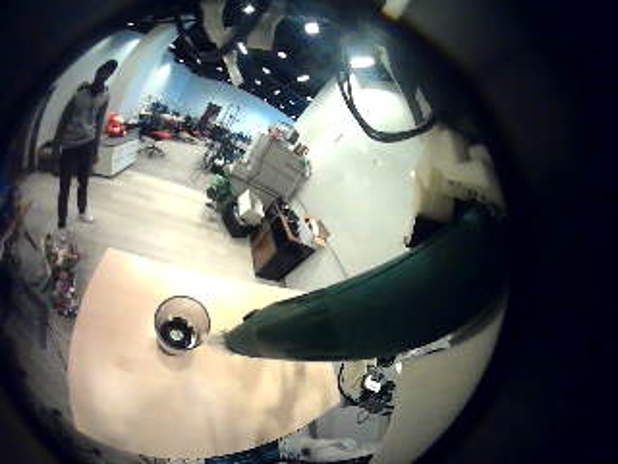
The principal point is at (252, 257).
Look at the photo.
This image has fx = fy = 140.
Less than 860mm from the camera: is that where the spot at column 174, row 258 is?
No.
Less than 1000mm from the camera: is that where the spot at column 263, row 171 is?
No.
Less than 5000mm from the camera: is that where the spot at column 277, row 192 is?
Yes.
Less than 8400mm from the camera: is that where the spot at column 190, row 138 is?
Yes.
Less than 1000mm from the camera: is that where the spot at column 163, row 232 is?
No.
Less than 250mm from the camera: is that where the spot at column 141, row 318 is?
No.
